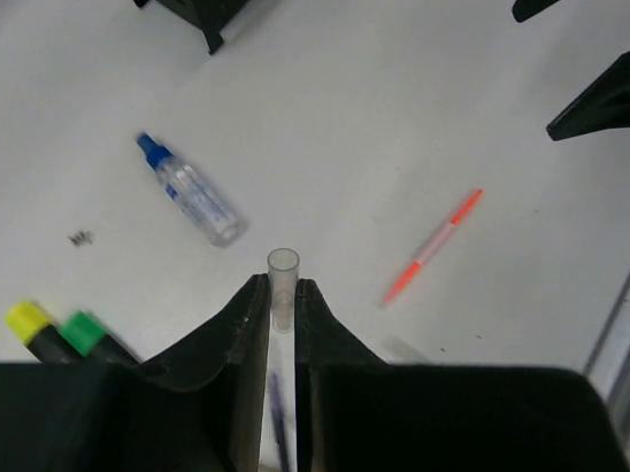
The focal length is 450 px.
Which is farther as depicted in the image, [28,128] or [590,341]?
[28,128]

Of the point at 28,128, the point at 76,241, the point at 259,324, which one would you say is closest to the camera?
the point at 259,324

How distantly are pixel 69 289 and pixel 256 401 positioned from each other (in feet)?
1.150

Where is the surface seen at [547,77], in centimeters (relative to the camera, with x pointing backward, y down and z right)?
(-44.6, -15.6, 22.9)

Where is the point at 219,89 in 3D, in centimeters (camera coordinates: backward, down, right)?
(-44.5, -14.7, -9.6)

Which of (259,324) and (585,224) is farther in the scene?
(585,224)

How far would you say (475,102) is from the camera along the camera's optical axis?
44.0cm

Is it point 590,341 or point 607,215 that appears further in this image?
point 607,215

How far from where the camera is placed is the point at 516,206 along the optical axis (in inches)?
16.36

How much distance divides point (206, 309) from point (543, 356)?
29.1cm

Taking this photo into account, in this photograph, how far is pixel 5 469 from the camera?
0.029 meters

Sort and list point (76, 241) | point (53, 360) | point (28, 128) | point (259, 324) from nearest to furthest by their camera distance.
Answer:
point (259, 324) → point (53, 360) → point (76, 241) → point (28, 128)

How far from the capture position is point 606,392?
38.0 cm

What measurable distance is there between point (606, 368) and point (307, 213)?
287mm

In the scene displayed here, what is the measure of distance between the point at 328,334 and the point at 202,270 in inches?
12.78

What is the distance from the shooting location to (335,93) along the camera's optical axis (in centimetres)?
44.4

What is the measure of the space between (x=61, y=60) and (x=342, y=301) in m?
0.380

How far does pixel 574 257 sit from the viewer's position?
404 millimetres

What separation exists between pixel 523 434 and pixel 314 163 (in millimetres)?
403

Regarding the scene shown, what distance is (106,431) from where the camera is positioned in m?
0.034

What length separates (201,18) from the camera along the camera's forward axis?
0.407 meters

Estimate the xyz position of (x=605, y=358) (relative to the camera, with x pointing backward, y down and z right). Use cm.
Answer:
(-38.6, 10.4, 24.5)

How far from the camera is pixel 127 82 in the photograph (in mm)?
448
